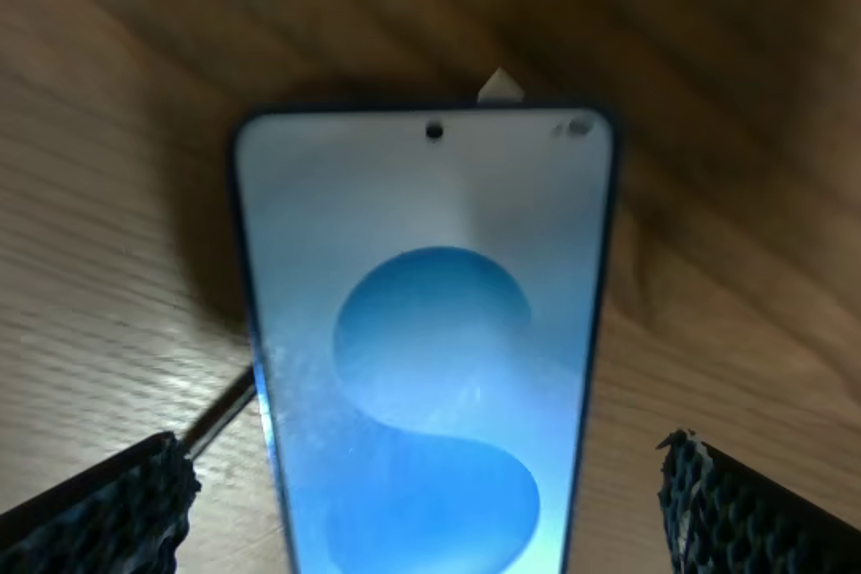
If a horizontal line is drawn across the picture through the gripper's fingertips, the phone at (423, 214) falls above it.
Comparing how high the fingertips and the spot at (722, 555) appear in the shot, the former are higher.
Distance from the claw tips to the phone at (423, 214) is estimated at 4.7 cm.
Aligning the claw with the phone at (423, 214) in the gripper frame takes 0.1 cm left and 4.4 cm up.
